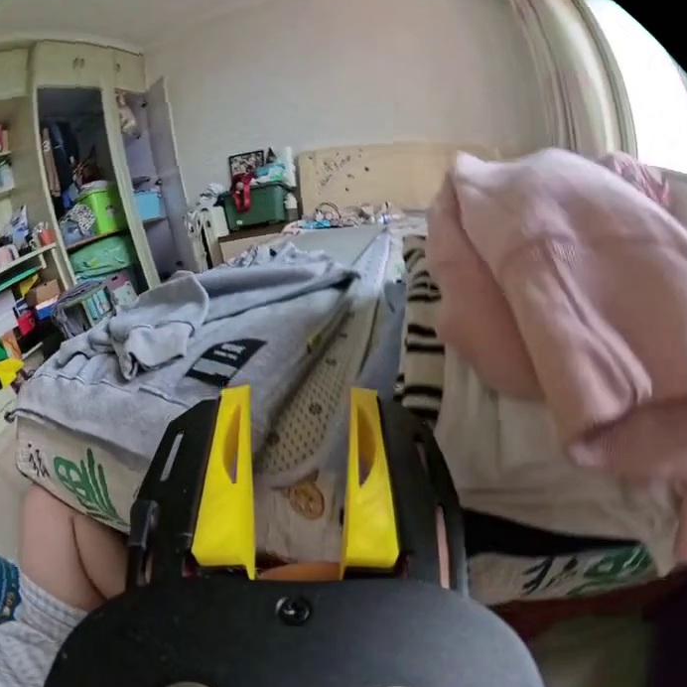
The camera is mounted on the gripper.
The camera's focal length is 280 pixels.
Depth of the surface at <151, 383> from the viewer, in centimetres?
25.0 cm
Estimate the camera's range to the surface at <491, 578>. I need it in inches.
7.1 in
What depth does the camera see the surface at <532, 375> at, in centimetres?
12.3 cm
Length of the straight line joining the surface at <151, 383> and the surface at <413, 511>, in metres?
0.291 m
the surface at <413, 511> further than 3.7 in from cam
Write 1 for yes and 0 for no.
0
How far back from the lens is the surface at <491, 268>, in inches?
5.6 in
